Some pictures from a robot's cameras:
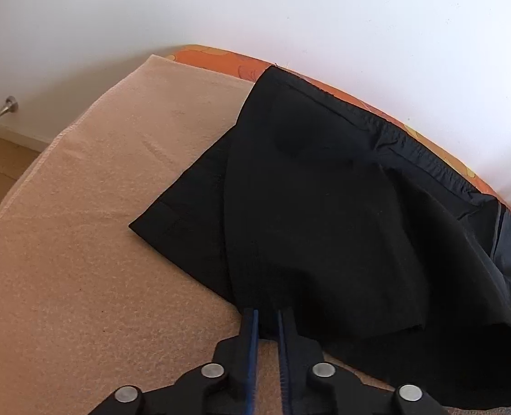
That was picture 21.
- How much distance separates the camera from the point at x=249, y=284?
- It's 13.9 centimeters away.
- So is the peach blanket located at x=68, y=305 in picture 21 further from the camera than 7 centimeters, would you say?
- Yes.
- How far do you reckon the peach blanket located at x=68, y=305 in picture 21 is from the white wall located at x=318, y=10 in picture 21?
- Around 38.6 centimeters, point to point.
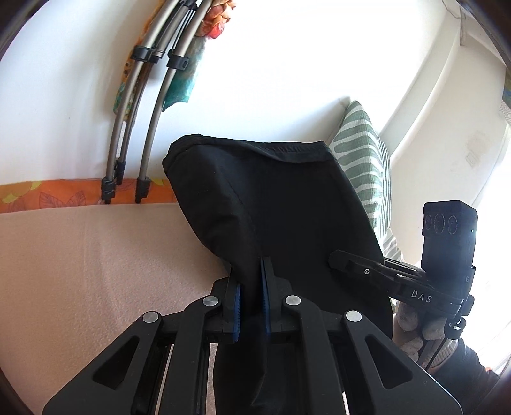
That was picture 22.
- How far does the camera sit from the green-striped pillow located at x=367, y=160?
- Its depth is about 52.9 centimeters.
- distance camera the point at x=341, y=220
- The camera is 18.9 centimeters from the point at x=341, y=220.
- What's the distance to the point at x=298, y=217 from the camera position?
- Approximately 18.1 centimeters.
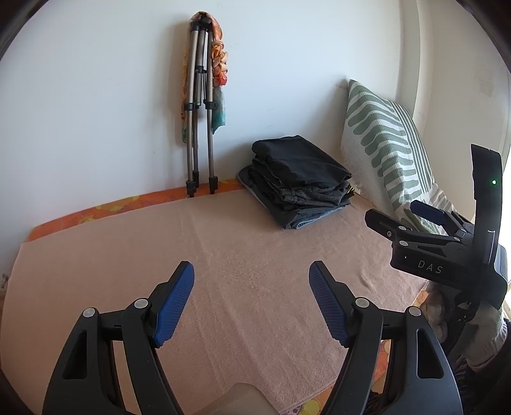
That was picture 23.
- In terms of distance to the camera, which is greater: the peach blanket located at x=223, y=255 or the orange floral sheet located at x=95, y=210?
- The orange floral sheet is the more distant one.
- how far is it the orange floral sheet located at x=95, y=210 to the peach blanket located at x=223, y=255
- I'd say 42.9 centimeters.
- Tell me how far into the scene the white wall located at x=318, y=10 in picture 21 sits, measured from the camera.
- It's about 28.8 centimeters away.
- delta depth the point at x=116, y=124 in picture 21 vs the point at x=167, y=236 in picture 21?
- The point at x=116, y=124 in picture 21 is 5.2 centimeters farther back.
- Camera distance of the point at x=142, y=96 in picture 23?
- The camera is 37.7 centimeters from the point at x=142, y=96 in picture 23.
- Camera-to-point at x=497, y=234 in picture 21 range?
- The point at x=497, y=234 in picture 21 sits about 22.0 centimeters away.
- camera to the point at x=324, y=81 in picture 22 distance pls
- Somewhere near 44.4 centimeters.
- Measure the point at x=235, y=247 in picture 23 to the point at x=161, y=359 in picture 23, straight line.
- Straight line: 25.5 centimeters.
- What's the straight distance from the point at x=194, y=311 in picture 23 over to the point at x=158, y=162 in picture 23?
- That's roughly 41.6 centimeters.
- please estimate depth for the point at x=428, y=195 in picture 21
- The camera is 19.5 centimeters from the point at x=428, y=195 in picture 21.
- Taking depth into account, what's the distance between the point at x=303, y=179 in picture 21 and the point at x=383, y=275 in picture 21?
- Looks like 8.4 centimeters.
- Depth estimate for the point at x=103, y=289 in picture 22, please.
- Close to 18.4 centimeters.
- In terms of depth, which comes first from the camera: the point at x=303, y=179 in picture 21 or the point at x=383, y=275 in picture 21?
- The point at x=383, y=275 in picture 21.
